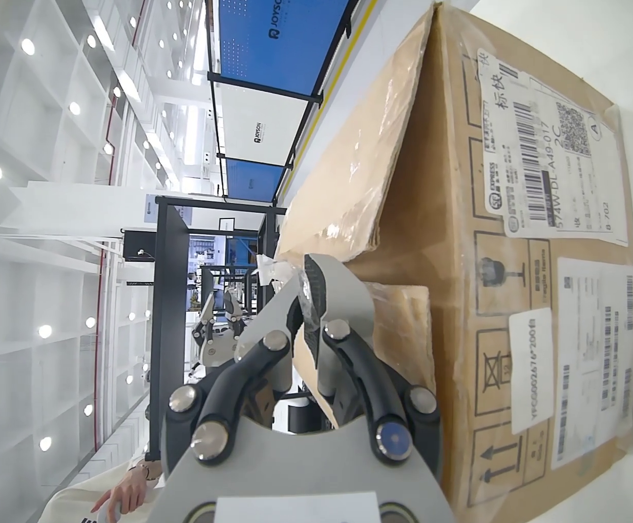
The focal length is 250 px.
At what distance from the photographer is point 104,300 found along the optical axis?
4.298 m

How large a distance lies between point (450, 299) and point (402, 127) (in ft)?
0.249

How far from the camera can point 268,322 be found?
0.093 metres

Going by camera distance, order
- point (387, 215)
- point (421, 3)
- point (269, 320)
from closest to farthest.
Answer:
point (269, 320) → point (387, 215) → point (421, 3)

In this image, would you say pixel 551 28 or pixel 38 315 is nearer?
pixel 551 28

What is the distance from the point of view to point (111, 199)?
308.2 cm

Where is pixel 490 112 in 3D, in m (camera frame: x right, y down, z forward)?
(0.076, -0.065, 0.104)

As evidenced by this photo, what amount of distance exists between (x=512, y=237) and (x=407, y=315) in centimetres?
5.6

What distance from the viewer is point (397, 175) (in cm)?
12.8

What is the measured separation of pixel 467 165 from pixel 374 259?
0.224ft

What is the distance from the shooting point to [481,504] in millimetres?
93

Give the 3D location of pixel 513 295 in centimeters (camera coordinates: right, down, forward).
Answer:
(8.2, 1.5, 10.1)

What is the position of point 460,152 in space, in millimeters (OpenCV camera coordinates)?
(58, -43, 98)

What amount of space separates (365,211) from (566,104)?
0.439 feet

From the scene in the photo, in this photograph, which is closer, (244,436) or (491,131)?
(244,436)

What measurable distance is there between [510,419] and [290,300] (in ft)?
0.341

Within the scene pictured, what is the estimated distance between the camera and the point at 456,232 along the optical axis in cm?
9.6

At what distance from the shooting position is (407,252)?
12.1 centimetres

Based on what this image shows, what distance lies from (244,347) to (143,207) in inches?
154.33

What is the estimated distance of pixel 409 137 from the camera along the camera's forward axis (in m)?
0.119

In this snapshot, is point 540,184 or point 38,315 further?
point 38,315

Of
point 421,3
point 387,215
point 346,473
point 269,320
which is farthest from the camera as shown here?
point 421,3

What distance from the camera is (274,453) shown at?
5.8 cm
